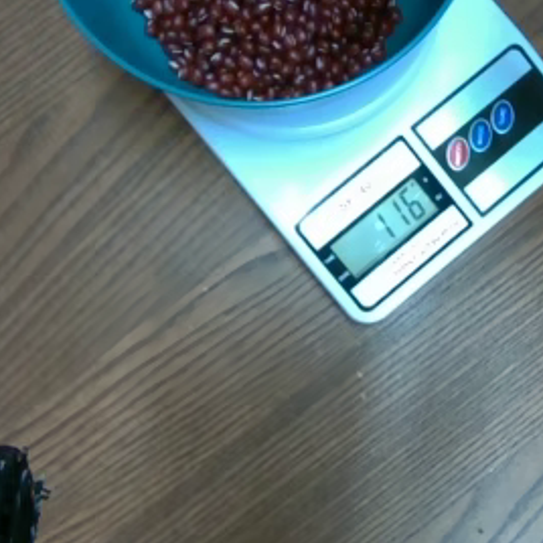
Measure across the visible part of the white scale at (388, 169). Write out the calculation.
Actual size ≈ 15.2 cm
Edges: (268, 215), (510, 18)
Size in the image = √((510 - 268)² + (215 - 18)²) = 312 px
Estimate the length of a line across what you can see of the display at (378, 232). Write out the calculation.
Actual size ≈ 5.2 cm
Edges: (345, 262), (426, 192)
Size in the image = √((426 - 345)² + (262 - 192)²) = 107 px
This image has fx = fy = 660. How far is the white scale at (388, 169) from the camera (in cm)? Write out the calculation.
Distance = focal length × actual size / size in the image = 660 × 15.2 / 312 = 32.2 cm
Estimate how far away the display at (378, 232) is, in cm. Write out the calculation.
Distance = focal length × actual size / size in the image = 660 × 5.2 / 107 = 32.1 cm
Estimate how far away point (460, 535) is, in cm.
32.3
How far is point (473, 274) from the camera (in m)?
0.33
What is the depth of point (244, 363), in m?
0.33
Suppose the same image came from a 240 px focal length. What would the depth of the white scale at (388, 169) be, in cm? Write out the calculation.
Distance = focal length × actual size / size in the image = 240 × 15.2 / 312 = 11.7 cm
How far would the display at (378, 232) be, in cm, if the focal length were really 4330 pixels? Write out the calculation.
Distance = focal length × actual size / size in the image = 4330 × 5.2 / 107 = 210.4 cm
